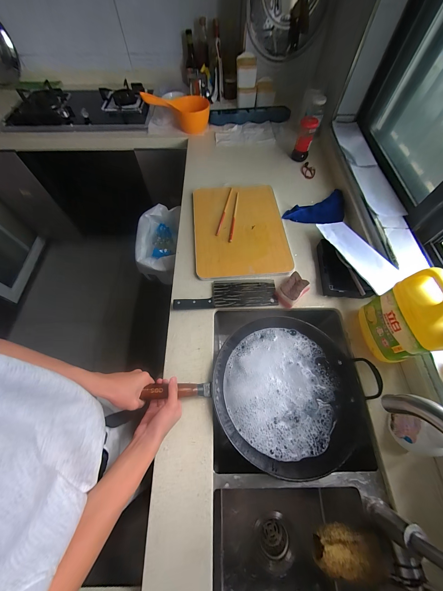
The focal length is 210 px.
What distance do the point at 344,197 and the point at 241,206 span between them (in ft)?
1.34

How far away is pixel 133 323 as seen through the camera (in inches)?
78.19

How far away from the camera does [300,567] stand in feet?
1.67

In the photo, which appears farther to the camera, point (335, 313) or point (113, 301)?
point (113, 301)

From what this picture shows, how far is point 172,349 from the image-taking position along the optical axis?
21.79 inches

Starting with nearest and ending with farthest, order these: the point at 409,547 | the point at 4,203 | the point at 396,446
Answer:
1. the point at 409,547
2. the point at 396,446
3. the point at 4,203

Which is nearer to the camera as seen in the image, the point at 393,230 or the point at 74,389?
the point at 74,389

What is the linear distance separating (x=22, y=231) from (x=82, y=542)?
70.99 inches

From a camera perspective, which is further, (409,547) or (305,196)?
(305,196)

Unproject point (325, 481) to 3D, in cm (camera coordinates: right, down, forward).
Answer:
(21.4, 38.3, 43.9)

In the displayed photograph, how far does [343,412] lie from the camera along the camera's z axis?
51.1 cm

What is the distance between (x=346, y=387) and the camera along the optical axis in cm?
52.9

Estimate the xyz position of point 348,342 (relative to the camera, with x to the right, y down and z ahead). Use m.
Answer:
(0.333, 0.123, 0.559)

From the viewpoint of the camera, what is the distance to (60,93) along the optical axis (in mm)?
1110

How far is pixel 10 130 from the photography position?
1.04 m

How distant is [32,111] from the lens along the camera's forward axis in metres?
1.12

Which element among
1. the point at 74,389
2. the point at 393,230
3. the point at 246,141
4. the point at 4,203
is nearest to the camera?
the point at 74,389

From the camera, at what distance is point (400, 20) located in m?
0.67

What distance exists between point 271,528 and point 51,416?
2.196ft

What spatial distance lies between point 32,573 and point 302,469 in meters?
0.43

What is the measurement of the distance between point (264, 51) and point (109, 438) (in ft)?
5.52

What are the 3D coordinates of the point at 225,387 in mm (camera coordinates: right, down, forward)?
(9, 236, 548)

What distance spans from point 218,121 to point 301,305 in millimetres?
1037
